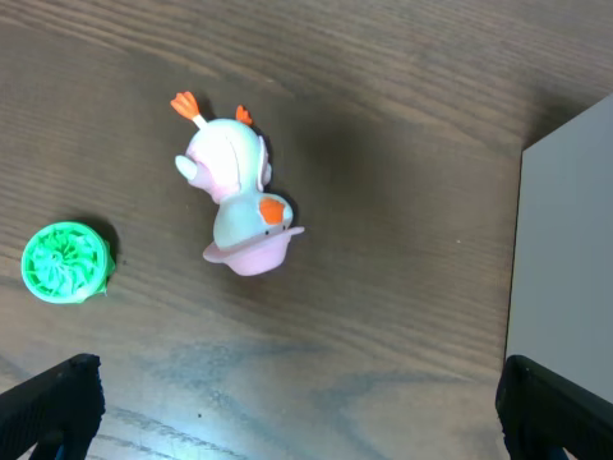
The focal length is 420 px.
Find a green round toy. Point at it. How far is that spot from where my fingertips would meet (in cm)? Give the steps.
Where the fingertips would meet: pixel (289, 377), depth ≈ 9.5 cm
Green round toy: pixel (68, 266), depth ≈ 25.7 cm
Forward = object depth − fingertip depth = 25.7 − 9.5 = 16.2 cm
Right of the fingertips ≈ -14.0 cm
Down from the fingertips ≈ -1.2 cm
Straight-line distance = √(forward² + right² + down²) = √(16.2² + (-14.0)² + (-1.2)²) = 21.4 cm
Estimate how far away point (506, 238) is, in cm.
32.1
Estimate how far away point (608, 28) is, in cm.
37.6
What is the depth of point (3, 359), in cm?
26.7
